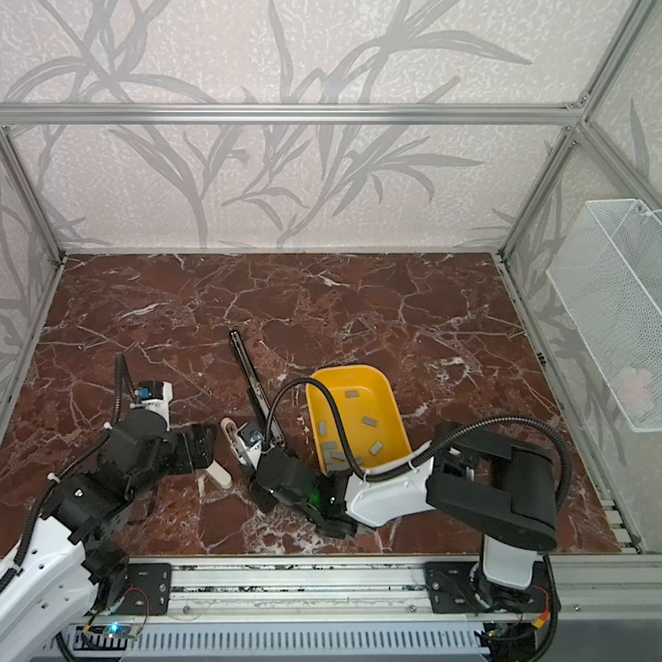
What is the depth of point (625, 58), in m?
0.868
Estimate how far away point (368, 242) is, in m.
1.272
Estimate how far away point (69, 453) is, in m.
0.903
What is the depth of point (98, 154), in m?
1.056
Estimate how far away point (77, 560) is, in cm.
54.2
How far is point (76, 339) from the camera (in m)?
1.067
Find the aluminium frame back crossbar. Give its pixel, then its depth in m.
(245, 113), 0.982 m
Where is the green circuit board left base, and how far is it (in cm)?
(118, 630), 71.9 cm
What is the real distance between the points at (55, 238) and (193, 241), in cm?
35.2
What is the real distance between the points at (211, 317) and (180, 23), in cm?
59.9
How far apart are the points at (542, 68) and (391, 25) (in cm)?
31.9
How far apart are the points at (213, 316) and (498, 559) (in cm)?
71.2
